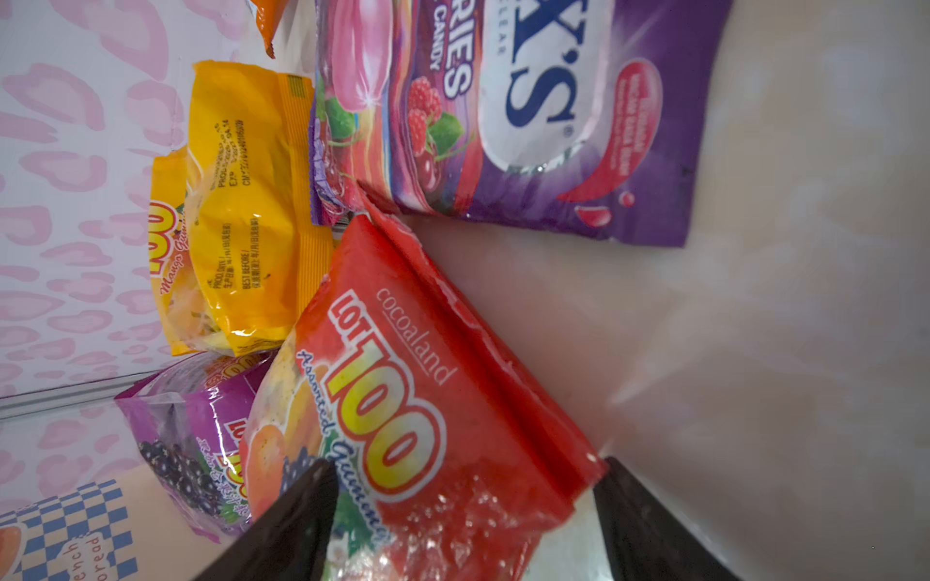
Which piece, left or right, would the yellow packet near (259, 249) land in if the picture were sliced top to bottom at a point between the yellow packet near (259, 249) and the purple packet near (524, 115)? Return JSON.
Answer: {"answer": "left"}
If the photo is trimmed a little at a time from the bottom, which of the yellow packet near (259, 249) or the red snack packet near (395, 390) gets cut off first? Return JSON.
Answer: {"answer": "the red snack packet"}
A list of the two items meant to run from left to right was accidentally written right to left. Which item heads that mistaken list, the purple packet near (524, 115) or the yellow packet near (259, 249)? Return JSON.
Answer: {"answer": "the purple packet"}
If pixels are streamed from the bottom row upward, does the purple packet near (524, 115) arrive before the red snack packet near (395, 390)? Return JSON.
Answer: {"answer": "no"}
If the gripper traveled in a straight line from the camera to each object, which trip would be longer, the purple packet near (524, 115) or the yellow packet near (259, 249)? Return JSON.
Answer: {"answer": "the yellow packet"}
